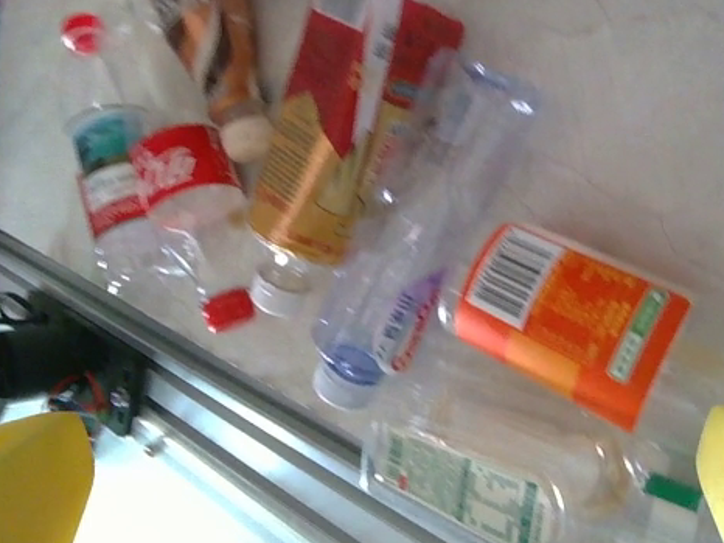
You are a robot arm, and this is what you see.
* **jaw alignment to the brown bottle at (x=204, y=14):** Left 111 mm / up 16 mm
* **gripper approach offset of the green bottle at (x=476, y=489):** 98 mm
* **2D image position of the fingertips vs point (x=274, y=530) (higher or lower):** Higher
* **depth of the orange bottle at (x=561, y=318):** 219 mm
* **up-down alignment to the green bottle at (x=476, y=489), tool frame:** Down 131 mm
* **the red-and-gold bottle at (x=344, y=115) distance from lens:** 279 mm
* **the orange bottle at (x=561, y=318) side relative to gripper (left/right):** Right
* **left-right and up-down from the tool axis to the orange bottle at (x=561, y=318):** Right 62 mm / down 59 mm
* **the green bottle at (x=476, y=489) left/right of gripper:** Right
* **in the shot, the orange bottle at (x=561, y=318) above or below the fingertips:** Above
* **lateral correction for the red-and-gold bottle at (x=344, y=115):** Left 20 mm
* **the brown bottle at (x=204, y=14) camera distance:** 368 mm
